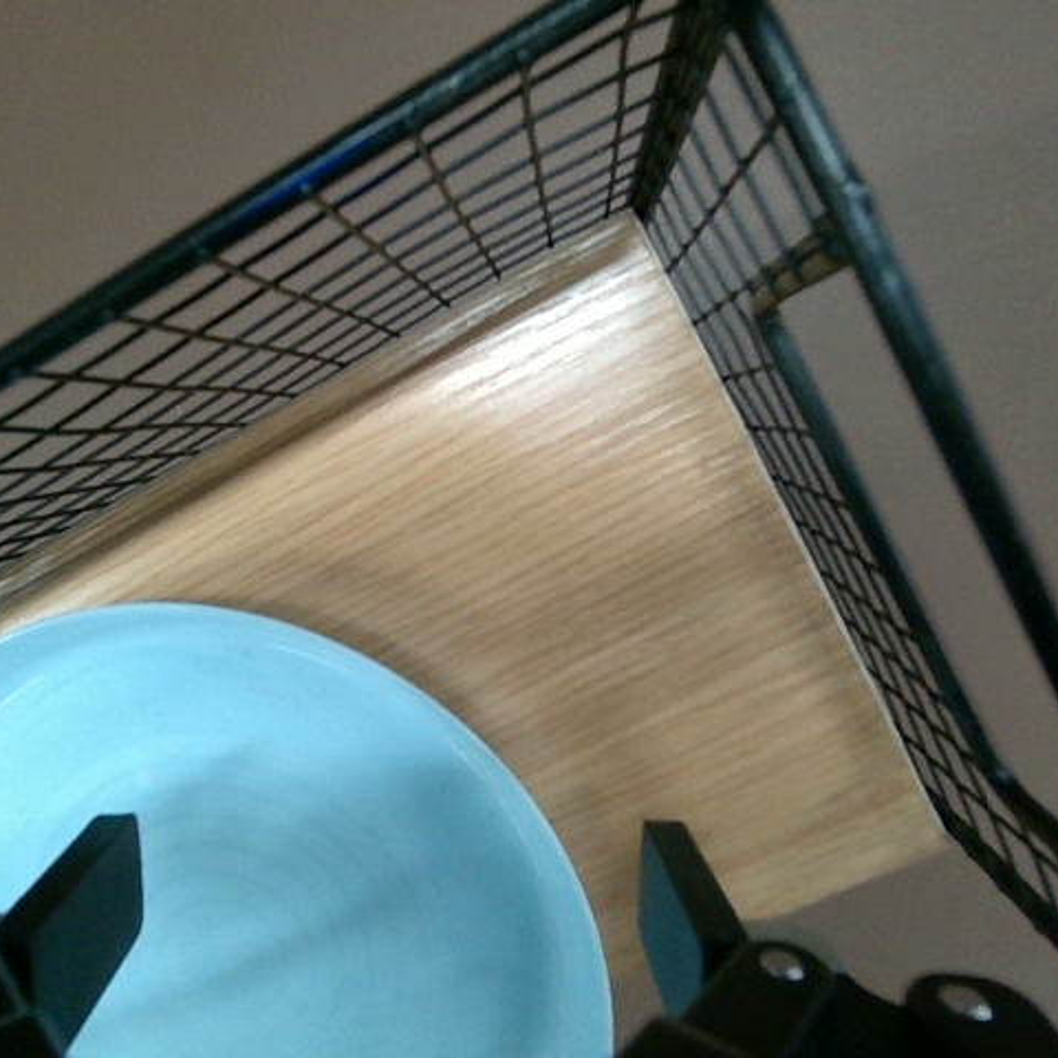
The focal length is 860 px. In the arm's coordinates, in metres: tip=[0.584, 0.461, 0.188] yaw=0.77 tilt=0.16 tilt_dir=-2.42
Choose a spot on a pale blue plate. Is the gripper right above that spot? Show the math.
Pale blue plate: at (364, 893)
Going straight down, the gripper lands at: (422, 791)
Offset right in the picture: about -0.014 m
Offset up in the picture: about -0.026 m
Picture right, in the arm's axes = (cos(yaw), sin(yaw)) = (cos(0.77), sin(0.77)) = (0.718, 0.696)
Picture up, in the arm's axes = (-sin(yaw), cos(yaw)) = (-0.696, 0.718)
Move = offset right * picture right + offset up * picture up = -0.014 * (0.718, 0.696) + (-0.026) * (-0.696, 0.718) = (0.008, -0.028) m
Target = tip + move = (0.584, 0.461) + (0.008, -0.028) = (0.592, 0.433) m
Distance to move = sqrt(0.008^2 + (-0.028)^2) = 0.029 m
Lined up (within 0.02 m)? 0.029 >= 0.02, so no
